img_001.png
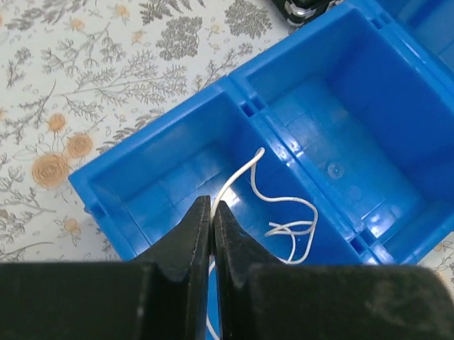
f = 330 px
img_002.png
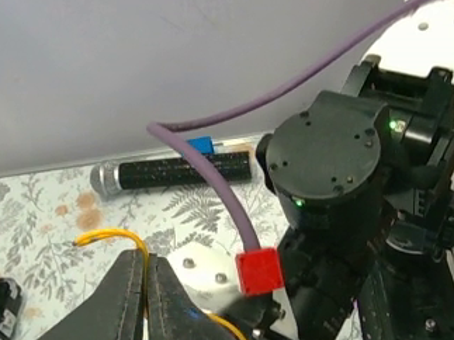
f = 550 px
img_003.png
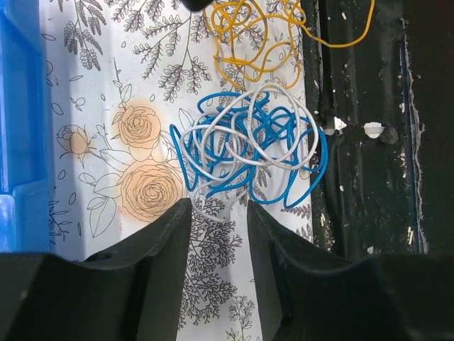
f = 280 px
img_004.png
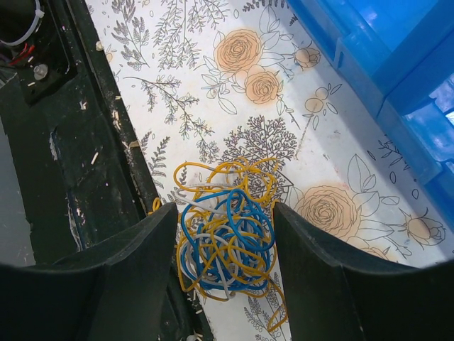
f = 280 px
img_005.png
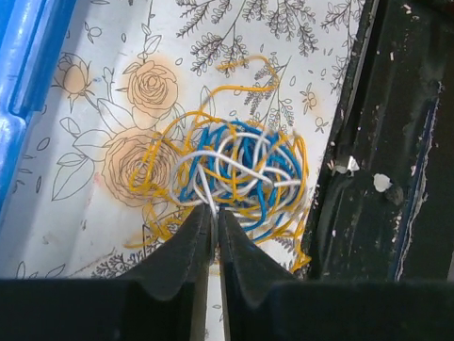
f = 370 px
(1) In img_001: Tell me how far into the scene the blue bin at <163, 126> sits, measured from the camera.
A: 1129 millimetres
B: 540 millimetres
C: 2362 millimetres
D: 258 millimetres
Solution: D
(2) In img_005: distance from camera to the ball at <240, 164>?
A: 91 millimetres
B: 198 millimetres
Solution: B
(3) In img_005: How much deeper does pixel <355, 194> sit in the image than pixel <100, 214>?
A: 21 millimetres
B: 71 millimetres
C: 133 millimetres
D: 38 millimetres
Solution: B
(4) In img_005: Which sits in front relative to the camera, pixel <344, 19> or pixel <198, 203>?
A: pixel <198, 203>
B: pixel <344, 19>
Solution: A
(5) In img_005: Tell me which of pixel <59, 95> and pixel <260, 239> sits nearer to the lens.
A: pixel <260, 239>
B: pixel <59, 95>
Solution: B
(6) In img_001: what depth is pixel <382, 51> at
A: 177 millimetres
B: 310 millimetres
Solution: B
